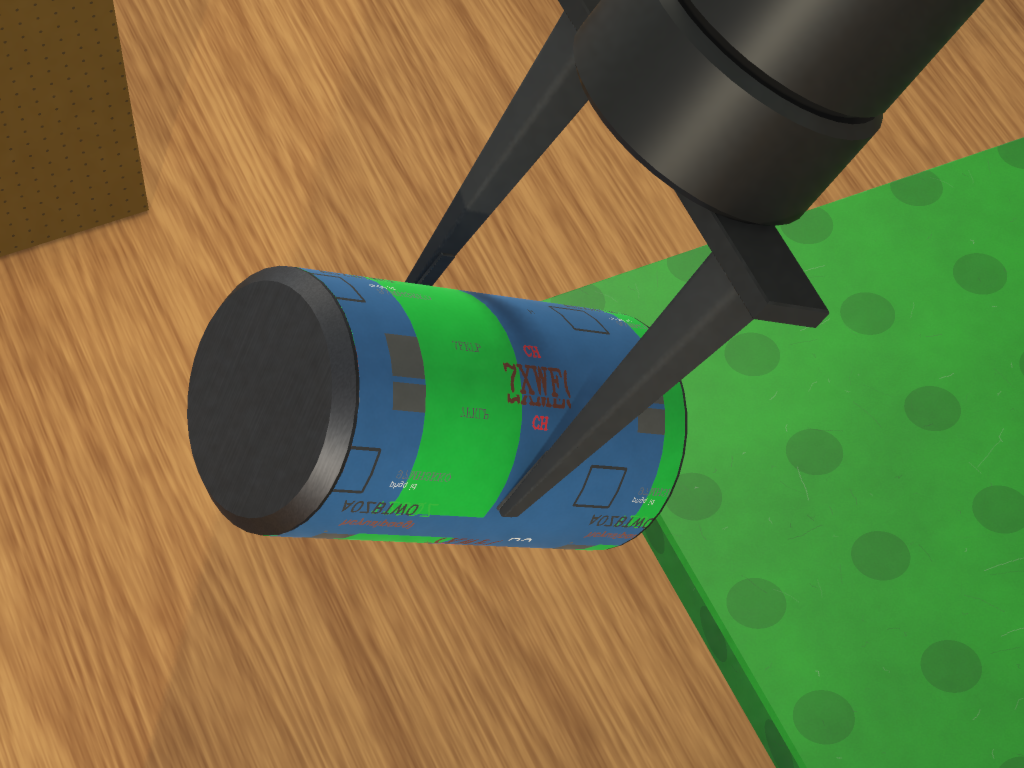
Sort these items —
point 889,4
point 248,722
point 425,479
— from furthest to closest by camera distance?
point 248,722, point 425,479, point 889,4

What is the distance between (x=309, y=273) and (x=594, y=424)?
78 millimetres

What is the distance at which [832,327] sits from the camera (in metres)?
1.106

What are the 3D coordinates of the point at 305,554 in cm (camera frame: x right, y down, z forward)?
(-15.7, 13.0, 184.9)

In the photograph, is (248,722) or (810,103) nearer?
(810,103)

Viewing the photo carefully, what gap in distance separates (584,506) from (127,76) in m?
1.599

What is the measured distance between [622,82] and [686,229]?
151.3cm

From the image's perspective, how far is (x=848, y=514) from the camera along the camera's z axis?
1043 mm

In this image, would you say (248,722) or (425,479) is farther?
(248,722)

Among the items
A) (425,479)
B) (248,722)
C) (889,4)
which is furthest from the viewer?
(248,722)

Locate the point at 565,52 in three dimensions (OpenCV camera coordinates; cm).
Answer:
(1.3, -8.2, 59.6)

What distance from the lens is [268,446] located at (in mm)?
584

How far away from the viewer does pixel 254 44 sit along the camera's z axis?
2182mm

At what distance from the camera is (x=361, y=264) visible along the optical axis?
202.5cm

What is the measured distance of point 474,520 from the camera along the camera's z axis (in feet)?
2.004

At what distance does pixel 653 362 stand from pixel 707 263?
0.028 metres

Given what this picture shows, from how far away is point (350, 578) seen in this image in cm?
183.6

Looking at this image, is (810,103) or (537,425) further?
(537,425)

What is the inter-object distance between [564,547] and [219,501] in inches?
4.06

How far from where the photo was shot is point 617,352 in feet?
2.086

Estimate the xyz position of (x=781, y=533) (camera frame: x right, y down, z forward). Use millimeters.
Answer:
(115, 64, 1037)

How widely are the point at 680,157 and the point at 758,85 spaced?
24 mm

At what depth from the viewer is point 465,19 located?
220.3 centimetres
